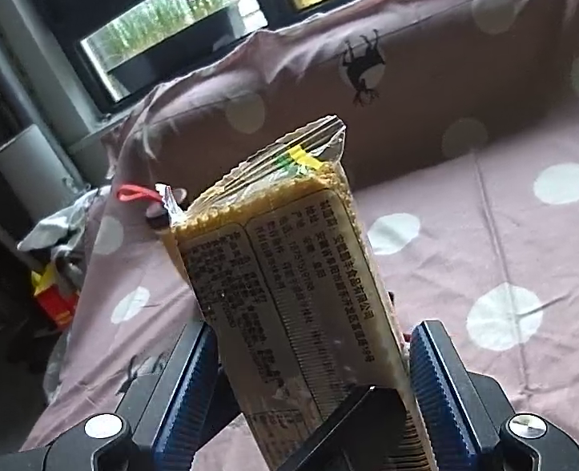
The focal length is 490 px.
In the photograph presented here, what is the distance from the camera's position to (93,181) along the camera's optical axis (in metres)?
1.456

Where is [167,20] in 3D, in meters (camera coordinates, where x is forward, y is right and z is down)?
(1.367, -0.376, -0.645)

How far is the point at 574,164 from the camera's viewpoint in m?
0.473

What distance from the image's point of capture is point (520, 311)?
0.375 meters

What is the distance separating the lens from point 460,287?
0.432m

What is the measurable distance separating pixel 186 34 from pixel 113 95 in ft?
1.073

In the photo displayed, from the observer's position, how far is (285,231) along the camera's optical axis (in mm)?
114

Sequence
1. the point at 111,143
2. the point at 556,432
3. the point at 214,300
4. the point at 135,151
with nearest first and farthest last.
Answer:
the point at 556,432, the point at 214,300, the point at 135,151, the point at 111,143

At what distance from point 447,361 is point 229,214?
0.201 ft

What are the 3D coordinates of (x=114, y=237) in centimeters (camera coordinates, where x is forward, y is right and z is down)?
(80.0, -29.5, 0.6)

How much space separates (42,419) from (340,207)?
60.5 centimetres

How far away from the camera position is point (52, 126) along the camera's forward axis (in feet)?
4.609

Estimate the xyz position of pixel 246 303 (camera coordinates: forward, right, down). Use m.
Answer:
(0.123, -0.011, 0.017)

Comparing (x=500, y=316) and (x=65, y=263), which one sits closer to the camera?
(x=500, y=316)

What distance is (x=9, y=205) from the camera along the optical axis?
138.4 centimetres

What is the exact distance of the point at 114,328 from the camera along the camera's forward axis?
657 millimetres

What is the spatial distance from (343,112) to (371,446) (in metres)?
0.629

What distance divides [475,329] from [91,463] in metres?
0.372

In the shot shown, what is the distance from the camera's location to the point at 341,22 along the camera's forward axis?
70.0 centimetres

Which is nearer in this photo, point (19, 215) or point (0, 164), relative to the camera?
point (0, 164)

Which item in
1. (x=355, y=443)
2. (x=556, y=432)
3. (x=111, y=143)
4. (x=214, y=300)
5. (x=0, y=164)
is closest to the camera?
(x=556, y=432)

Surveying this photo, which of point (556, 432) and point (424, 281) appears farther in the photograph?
point (424, 281)

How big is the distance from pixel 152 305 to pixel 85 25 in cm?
109.7
